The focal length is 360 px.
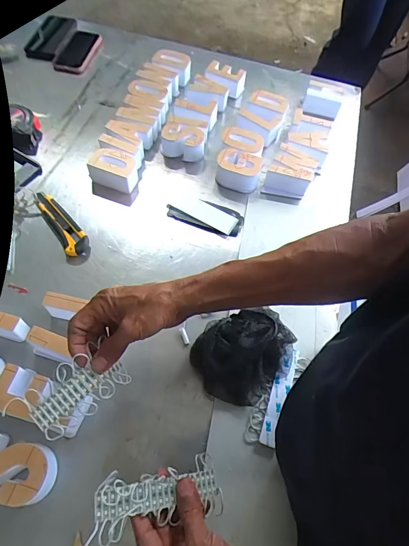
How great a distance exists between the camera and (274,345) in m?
0.517

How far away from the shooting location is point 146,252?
620mm

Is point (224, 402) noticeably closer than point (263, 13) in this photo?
Yes

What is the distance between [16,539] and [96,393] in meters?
0.213

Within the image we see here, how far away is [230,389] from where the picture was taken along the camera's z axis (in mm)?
486

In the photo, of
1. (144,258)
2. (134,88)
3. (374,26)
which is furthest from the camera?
(374,26)

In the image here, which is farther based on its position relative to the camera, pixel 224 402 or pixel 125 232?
pixel 125 232

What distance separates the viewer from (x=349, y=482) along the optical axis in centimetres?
28.5

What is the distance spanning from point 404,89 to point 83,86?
2.040 metres

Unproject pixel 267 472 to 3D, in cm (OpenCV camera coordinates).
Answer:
(8.1, 25.6, 46.1)

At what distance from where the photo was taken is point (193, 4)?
2341mm

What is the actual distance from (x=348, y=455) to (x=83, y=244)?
0.486m

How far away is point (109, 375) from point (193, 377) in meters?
0.161

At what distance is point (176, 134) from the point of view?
0.702 metres

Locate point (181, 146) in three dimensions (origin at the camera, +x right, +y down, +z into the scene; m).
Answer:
(-0.044, -0.246, 0.699)

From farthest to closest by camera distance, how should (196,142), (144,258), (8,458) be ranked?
(196,142) > (144,258) > (8,458)

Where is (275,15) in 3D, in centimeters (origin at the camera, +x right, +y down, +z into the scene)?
(47.5, -171.0, 238.1)

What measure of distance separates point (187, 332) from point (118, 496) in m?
0.233

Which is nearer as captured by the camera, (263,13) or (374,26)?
(374,26)

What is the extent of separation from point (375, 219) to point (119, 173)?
447mm

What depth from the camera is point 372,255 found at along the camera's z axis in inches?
14.12

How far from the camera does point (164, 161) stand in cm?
72.4

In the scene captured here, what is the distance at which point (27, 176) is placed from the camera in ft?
2.217
